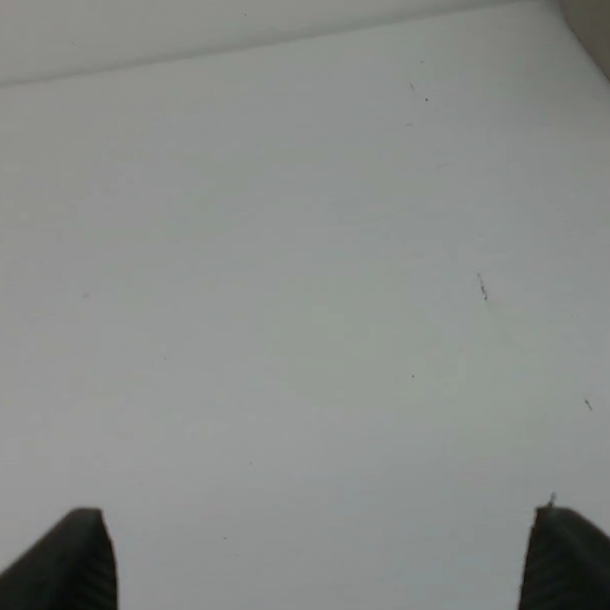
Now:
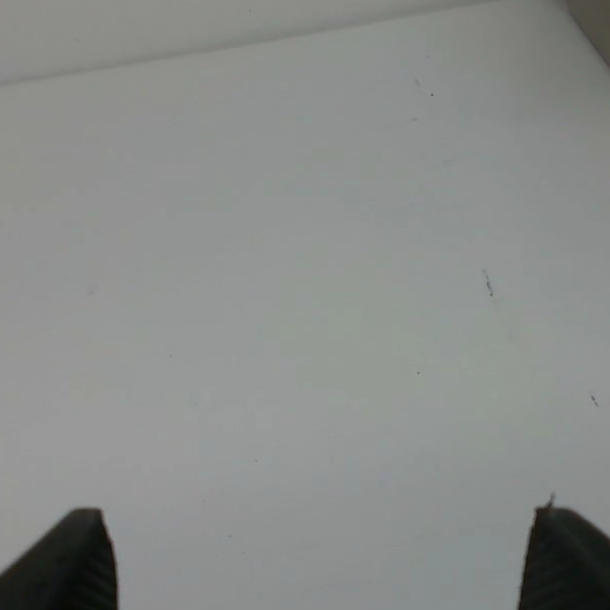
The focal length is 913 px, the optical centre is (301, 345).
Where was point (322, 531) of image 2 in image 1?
[321, 533]
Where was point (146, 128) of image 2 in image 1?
[143, 131]
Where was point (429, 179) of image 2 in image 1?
[425, 184]
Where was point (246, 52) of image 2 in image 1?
[243, 56]
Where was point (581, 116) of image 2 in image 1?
[575, 121]
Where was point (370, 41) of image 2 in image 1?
[366, 46]
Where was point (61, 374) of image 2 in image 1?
[59, 376]
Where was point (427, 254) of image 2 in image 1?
[423, 258]
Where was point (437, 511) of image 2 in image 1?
[435, 513]
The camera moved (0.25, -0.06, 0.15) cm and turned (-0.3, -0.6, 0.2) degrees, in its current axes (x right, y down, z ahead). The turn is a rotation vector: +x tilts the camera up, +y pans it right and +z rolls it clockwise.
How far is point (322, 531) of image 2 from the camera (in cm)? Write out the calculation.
In image 1: (321, 533)
Lens distortion: small
Corrected for the turn = (321, 533) rotated by (0.3, 0.6, -0.2) degrees = (331, 528)
Shift in x = 331 - 322 = 9 px, too small to triangulate
Depth ~ 28.4 cm
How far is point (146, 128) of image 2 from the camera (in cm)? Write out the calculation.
In image 1: (143, 131)
Lens distortion: small
Corrected for the turn = (143, 131) rotated by (0.3, 0.6, -0.2) degrees = (152, 127)
Shift in x = 152 - 146 = 6 px, too small to triangulate
Depth ~ 49.4 cm
